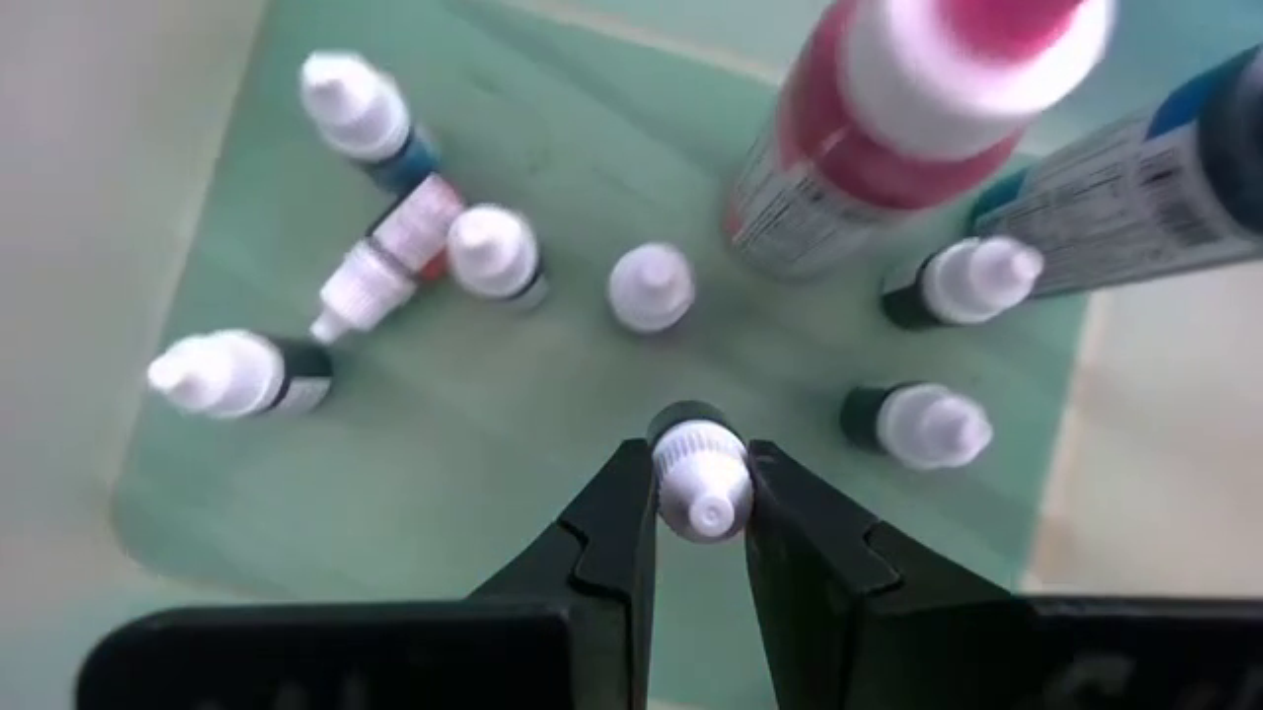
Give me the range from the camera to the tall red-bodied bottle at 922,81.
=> 7.8 cm
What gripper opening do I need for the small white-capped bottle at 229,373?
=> 1.9 cm
